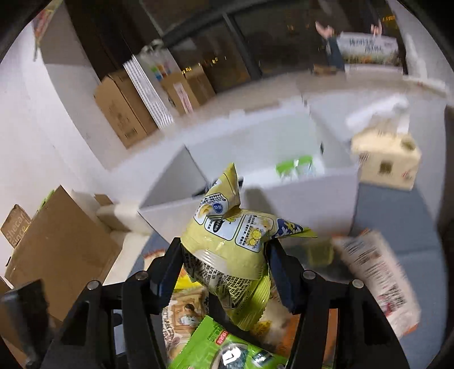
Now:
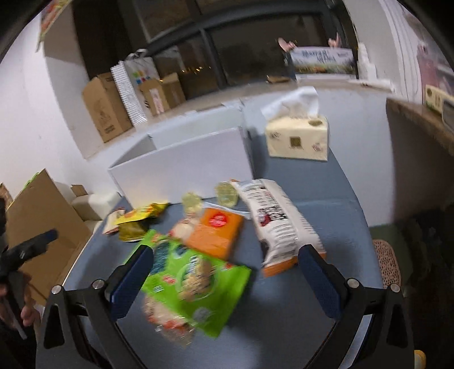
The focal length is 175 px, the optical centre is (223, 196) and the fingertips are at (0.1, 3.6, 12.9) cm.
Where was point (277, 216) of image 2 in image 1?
[396, 301]
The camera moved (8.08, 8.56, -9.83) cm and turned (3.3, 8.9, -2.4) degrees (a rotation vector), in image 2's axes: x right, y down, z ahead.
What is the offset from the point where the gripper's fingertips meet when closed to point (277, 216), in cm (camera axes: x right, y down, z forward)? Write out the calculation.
Same point in image 1: (396, 301)
Lens distortion: too large to triangulate
Estimated depth ≈ 18.9 cm
Right of the camera ≈ 6.0 cm
Down from the camera ≈ 2.2 cm
Offset = (right, down, depth) - fingertips = (6.0, 2.2, 18.9) - (0.1, 3.6, 12.9) = (5.9, -1.4, 6.0) cm
Would closing now pinch that exact spot? no
